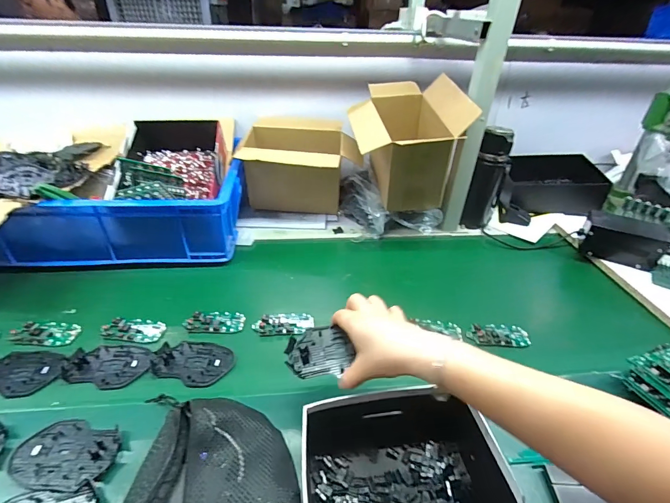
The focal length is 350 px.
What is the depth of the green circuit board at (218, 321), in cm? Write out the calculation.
Edges: (183, 322), (245, 322)
Physical span ~ 10.4 cm
Apparent span = 245 - 183 = 62 px
Depth = focal length * physical span / apparent span = 350 * 10.4 / 62 = 58.7 cm
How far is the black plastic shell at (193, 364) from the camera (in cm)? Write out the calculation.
Edges: (151, 360), (233, 366)
Physical span ~ 12.4 cm
Apparent span = sqrt((233 - 151)**2 + (366 - 360)**2) = 82 px
Depth = focal length * physical span / apparent span = 350 * 12.4 / 82 = 52.9 cm
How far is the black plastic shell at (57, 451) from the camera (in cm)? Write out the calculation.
Edges: (10, 456), (116, 455)
Physical span ~ 12.4 cm
Apparent span = sqrt((116 - 10)**2 + (456 - 455)**2) = 106 px
Depth = focal length * physical span / apparent span = 350 * 12.4 / 106 = 40.9 cm
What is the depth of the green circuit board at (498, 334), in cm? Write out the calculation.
Edges: (465, 333), (529, 337)
Physical span ~ 10.8 cm
Apparent span = sqrt((529 - 465)**2 + (337 - 333)**2) = 64 px
Depth = focal length * physical span / apparent span = 350 * 10.8 / 64 = 59.1 cm
